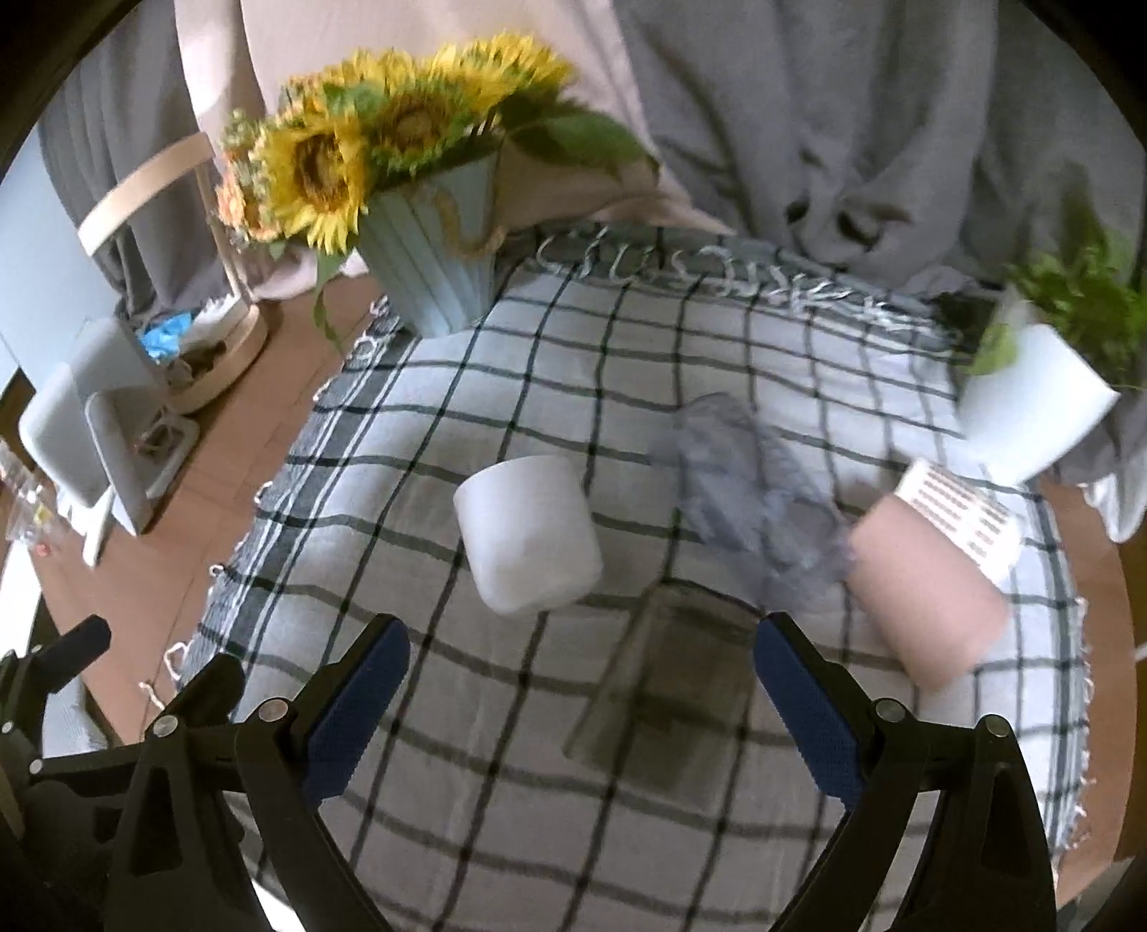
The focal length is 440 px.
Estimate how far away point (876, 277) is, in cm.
34.2
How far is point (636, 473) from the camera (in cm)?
28.8
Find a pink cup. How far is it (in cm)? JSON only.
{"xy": [925, 587], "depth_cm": 17.3}
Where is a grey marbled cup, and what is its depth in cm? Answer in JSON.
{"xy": [752, 502], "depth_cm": 20.2}
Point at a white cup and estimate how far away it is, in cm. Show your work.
Location: (527, 533)
Endpoints: (465, 553), (591, 517)
Apparent size = √((591 − 465)² + (553 − 517)²) = 131 px
True size ≈ 6.5 cm
Depth = focal length × true size / apparent size = 440 × 6.5 / 131 = 21.8 cm
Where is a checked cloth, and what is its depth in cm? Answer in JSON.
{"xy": [502, 825], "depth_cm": 17.5}
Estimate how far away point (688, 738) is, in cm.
19.7
